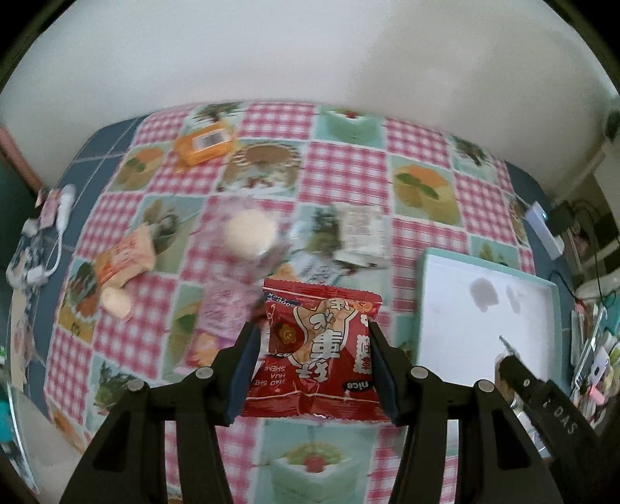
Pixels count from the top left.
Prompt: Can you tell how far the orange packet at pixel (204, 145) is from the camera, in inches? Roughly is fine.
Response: 12 inches

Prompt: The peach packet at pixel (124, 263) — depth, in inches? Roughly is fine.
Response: 9 inches

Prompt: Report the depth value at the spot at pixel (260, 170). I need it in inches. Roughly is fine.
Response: 12 inches

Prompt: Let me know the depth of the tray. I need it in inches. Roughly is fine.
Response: 9 inches

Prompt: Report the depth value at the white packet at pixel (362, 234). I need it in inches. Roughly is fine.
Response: 10 inches

